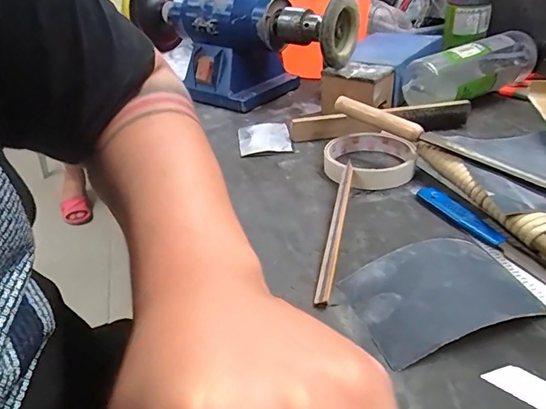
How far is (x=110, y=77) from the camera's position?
0.965 ft

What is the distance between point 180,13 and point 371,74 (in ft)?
0.954

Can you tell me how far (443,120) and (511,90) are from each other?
14.9cm

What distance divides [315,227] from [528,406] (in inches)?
7.03

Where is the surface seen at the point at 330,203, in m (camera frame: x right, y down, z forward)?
(0.049, -0.001, 0.366)

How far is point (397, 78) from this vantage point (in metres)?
0.538

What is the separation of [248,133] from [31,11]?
28.1 centimetres

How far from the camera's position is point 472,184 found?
33.6 centimetres

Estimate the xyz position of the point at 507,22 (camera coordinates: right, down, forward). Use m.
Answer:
(0.340, -0.265, 0.628)

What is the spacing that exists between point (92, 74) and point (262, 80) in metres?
0.342

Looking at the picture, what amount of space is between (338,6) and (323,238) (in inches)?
10.98

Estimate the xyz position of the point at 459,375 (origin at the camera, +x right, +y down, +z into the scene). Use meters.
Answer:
(0.096, 0.088, 0.223)

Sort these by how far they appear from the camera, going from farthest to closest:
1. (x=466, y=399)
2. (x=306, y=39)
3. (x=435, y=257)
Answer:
(x=306, y=39)
(x=435, y=257)
(x=466, y=399)

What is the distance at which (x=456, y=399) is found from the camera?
211 mm

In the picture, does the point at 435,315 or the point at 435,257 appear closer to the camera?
the point at 435,315

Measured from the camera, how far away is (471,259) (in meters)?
0.277

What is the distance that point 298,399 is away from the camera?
0.111m

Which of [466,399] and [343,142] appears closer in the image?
[466,399]

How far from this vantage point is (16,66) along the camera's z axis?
0.240m

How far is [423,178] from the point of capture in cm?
39.2

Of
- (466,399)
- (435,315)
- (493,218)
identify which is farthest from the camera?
(493,218)

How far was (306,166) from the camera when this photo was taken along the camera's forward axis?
1.399 feet

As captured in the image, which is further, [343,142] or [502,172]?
[343,142]
